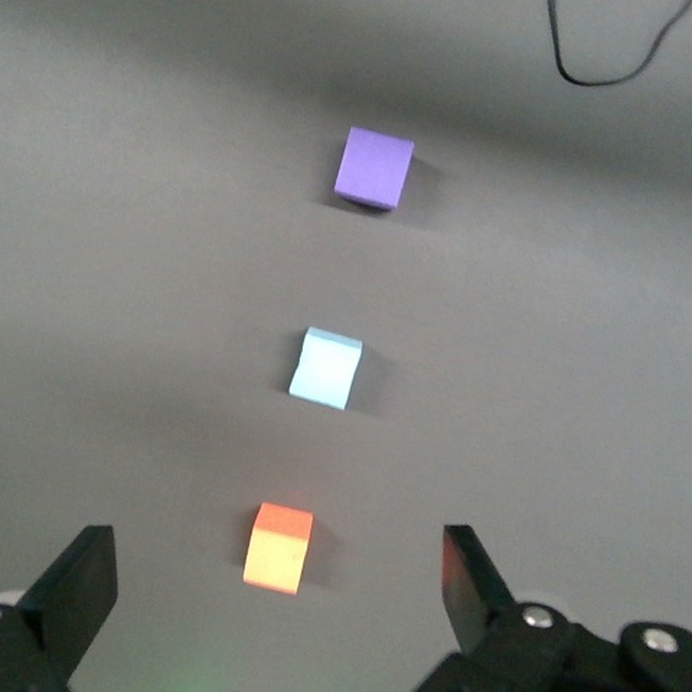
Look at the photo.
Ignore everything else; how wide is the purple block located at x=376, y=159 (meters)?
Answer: 0.060m.
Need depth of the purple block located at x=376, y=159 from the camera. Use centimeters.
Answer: 51.7cm.
